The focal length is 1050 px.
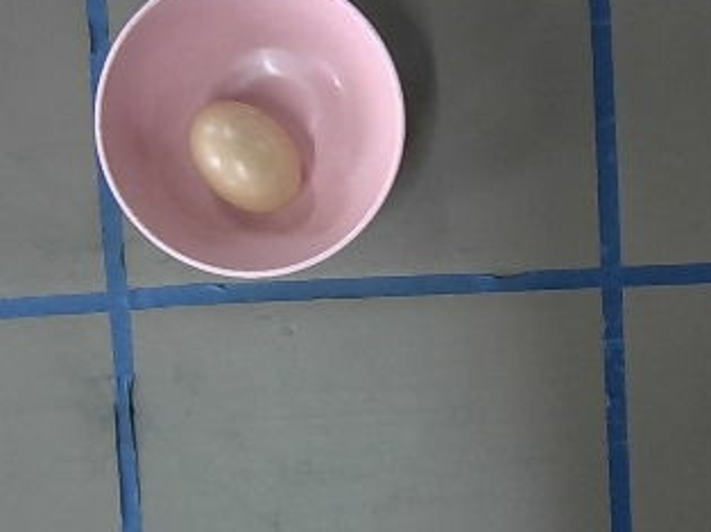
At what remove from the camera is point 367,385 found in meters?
0.52

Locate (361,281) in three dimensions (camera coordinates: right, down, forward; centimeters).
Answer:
(0.3, 0.8, 51.1)

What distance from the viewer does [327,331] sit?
0.52 meters

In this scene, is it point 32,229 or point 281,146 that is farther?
point 32,229

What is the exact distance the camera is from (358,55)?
1.520 ft

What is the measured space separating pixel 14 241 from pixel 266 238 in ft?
0.44

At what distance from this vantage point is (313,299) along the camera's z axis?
515 millimetres

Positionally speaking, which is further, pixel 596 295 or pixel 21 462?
pixel 21 462

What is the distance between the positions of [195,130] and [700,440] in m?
0.28

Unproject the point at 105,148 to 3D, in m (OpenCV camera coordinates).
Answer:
(-0.109, -0.052, 0.461)

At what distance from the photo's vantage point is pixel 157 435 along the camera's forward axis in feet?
1.74

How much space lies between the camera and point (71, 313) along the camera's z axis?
52.7 centimetres

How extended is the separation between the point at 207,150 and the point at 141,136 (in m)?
0.03

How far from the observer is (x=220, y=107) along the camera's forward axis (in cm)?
48.4

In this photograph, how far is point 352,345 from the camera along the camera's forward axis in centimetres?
51.5

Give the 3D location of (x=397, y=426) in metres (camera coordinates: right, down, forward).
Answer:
(0.021, 0.078, 0.517)

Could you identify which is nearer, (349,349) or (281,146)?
(281,146)

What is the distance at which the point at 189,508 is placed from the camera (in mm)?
533

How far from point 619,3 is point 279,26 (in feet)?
0.53

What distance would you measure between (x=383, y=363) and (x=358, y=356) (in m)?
0.01

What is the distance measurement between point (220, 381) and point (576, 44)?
0.24 metres
